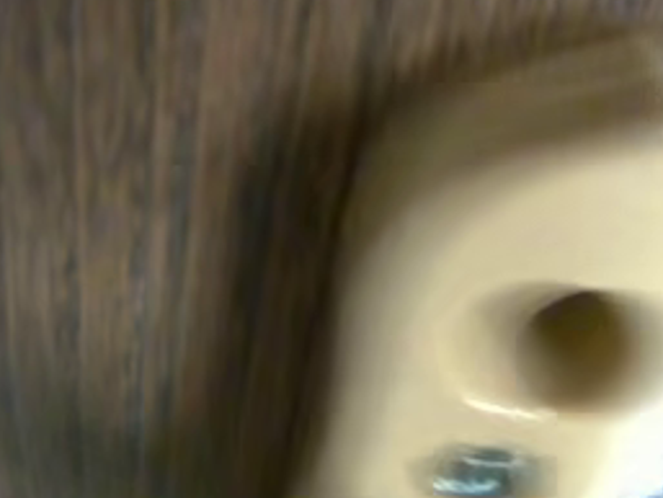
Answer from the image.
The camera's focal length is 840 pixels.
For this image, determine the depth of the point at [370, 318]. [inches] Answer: 2.5 in
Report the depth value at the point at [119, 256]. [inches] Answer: 2.9 in
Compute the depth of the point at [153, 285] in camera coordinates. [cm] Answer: 7.7 cm
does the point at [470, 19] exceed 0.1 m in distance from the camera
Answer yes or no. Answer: No
